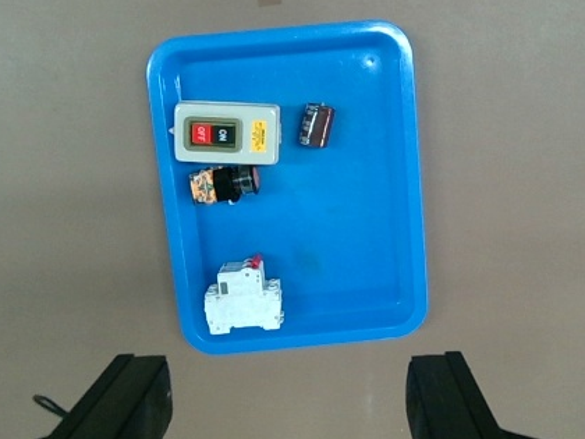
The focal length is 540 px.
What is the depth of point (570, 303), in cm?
61.0
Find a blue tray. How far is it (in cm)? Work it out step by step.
Location: (333, 220)
Endpoints: (276, 30), (303, 346)
Span in pixels = sqrt((303 - 276)^2 + (346 - 30)^2) = 317 px
True span ≈ 32.9 cm
Distance = focal length * true span / span in pixels = 540 * 32.9 / 317 = 56.0 cm
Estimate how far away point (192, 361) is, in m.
0.608
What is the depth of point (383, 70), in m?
0.558
